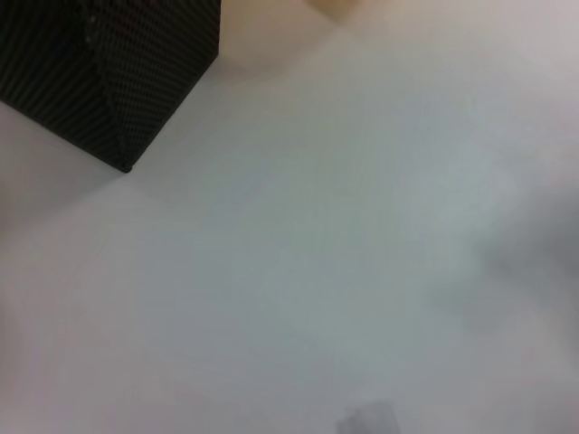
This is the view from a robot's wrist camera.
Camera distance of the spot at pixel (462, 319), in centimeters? 22.4 cm.
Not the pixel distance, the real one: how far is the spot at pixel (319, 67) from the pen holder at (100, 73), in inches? 4.7 in.
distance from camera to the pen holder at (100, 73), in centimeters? 16.4 cm.
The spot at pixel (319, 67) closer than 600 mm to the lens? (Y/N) Y.
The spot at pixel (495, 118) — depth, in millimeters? 260 mm.
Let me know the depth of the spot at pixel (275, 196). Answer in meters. 0.232 m.
